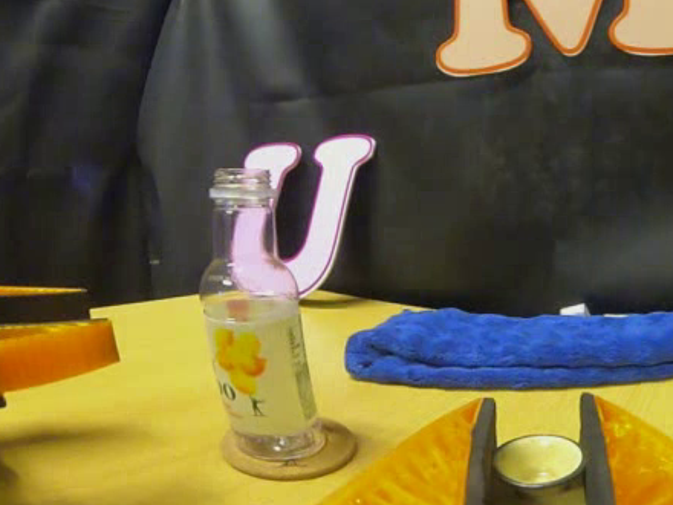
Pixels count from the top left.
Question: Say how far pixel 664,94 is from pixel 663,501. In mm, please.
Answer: 533 mm

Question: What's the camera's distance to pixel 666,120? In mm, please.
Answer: 437 mm

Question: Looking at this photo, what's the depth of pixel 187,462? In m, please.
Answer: 0.31 m

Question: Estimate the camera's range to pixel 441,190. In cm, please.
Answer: 68 cm

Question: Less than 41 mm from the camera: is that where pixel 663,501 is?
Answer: nope

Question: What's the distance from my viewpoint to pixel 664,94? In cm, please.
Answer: 43 cm

